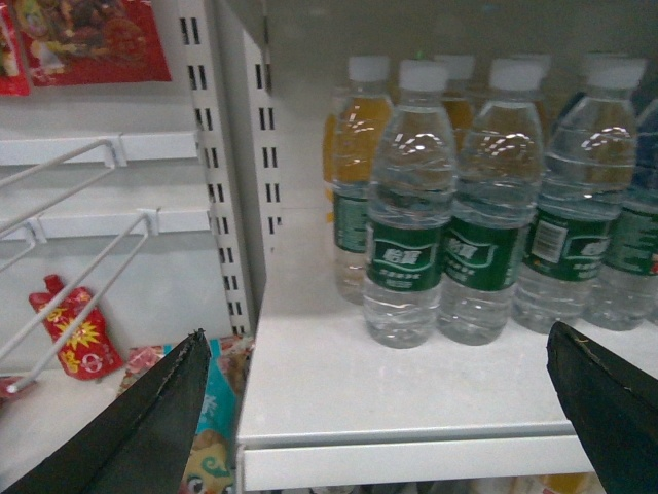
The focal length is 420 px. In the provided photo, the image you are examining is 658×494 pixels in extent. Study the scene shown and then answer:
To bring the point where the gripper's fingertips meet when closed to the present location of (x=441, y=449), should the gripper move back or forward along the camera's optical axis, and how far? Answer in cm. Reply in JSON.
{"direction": "forward", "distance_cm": 18.0}

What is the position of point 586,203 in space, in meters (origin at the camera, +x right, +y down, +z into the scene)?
(0.183, -0.040, 0.305)

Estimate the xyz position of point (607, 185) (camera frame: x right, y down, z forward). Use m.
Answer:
(0.194, -0.051, 0.299)

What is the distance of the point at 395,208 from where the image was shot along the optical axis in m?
0.30

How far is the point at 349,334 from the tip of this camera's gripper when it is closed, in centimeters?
27.8

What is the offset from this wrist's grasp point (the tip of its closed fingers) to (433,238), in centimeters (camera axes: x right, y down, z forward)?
(6.0, -3.6, 20.5)

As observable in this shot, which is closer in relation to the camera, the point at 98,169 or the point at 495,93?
the point at 495,93

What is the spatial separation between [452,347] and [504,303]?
0.06 metres

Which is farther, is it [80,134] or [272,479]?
[80,134]

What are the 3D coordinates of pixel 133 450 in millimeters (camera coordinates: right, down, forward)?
(-34, 32, 68)

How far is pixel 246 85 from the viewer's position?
0.52m

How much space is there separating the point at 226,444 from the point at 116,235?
31.5cm

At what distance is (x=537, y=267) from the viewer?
0.35 metres

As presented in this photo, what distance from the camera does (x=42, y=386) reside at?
63.9cm

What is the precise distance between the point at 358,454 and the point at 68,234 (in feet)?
1.55

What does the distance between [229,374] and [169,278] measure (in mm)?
167

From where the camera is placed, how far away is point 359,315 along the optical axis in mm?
399

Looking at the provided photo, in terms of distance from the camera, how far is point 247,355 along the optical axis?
0.64 meters

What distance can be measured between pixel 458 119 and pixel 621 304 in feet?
0.70

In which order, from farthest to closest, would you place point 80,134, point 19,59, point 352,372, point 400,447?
point 80,134
point 19,59
point 352,372
point 400,447

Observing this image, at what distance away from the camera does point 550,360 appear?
101 millimetres

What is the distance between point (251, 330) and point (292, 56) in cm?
41.6

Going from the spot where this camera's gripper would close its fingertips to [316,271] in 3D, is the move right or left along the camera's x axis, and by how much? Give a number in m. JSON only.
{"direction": "left", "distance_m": 0.035}

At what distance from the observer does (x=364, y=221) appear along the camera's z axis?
36.1 centimetres

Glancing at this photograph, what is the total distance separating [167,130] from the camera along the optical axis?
0.51 meters

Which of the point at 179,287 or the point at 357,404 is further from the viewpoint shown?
the point at 179,287

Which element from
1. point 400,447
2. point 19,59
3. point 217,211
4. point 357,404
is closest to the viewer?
point 400,447
